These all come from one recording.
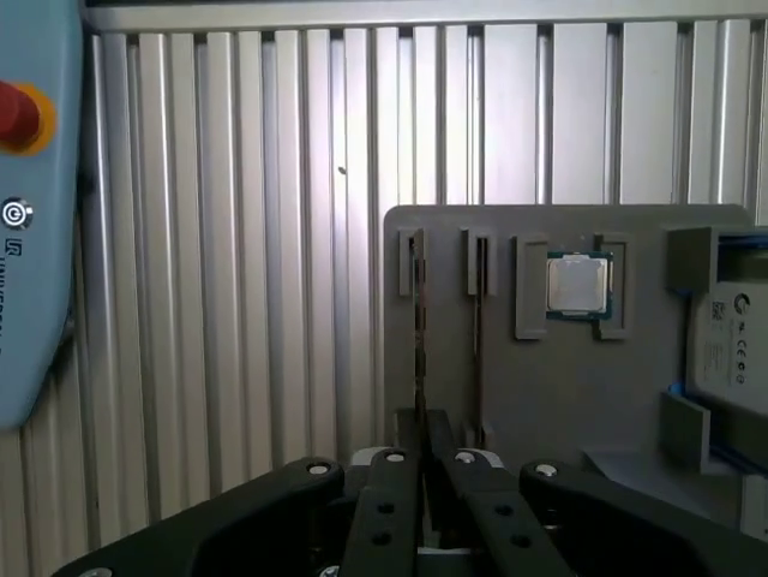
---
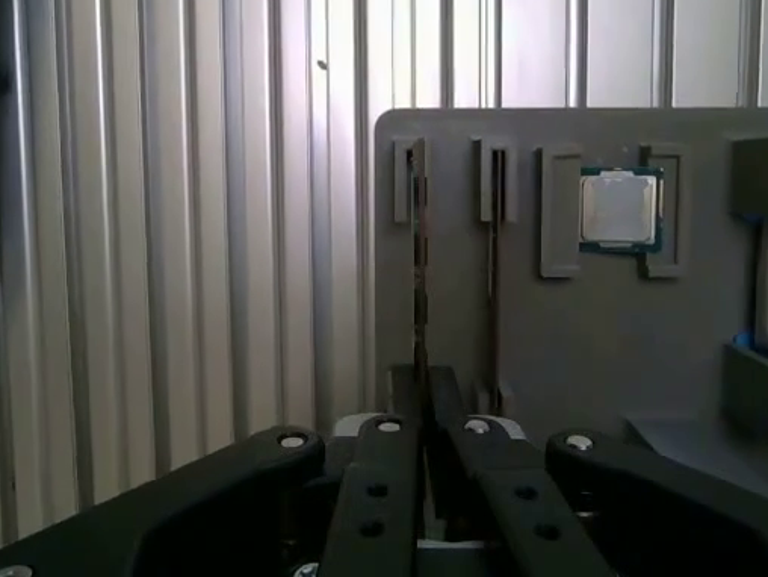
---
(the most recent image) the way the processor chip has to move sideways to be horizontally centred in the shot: left.
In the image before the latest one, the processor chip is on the right.
